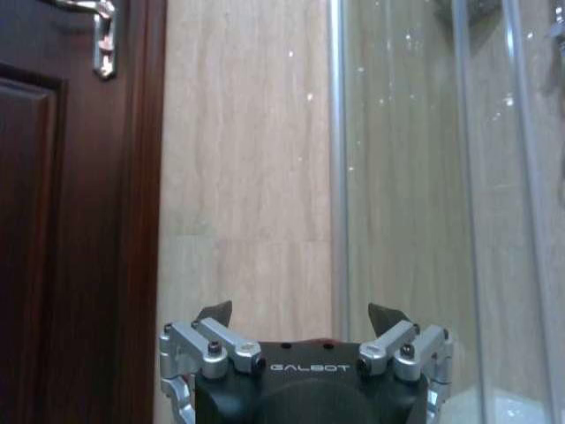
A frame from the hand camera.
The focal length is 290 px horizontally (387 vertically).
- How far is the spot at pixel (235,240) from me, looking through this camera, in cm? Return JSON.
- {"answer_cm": 69.8}
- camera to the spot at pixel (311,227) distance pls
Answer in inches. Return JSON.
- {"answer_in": 32.2}
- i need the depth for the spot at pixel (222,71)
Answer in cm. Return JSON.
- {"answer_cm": 72.6}
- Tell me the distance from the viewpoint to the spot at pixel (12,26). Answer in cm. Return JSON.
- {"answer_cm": 59.1}
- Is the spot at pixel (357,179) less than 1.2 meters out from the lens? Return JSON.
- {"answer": true}
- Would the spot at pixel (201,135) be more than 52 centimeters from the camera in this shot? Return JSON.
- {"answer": true}
